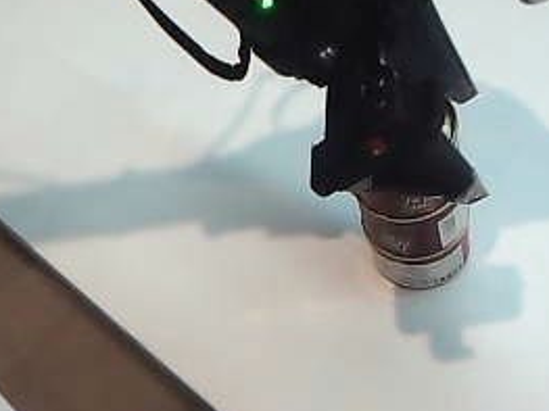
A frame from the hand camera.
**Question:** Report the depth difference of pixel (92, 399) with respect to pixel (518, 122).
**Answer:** From the camera, pixel (92, 399) is more distant than pixel (518, 122) by 29.3 inches.

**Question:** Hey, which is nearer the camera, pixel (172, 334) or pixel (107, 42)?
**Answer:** Between pixel (172, 334) and pixel (107, 42), the one that comes first in depth is pixel (172, 334).

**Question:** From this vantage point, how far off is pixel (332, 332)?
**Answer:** The camera depth at pixel (332, 332) is 20.5 inches.

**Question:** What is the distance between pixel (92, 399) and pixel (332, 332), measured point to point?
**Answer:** A straight line from pixel (92, 399) to pixel (332, 332) would be 34.1 inches long.

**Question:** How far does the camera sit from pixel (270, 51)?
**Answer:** The depth of pixel (270, 51) is 15.3 inches.

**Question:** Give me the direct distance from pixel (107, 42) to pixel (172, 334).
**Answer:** The direct distance between pixel (107, 42) and pixel (172, 334) works out to 9.6 inches.

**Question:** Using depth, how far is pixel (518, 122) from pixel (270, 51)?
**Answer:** The real-world distance between pixel (518, 122) and pixel (270, 51) is approximately 8.9 inches.

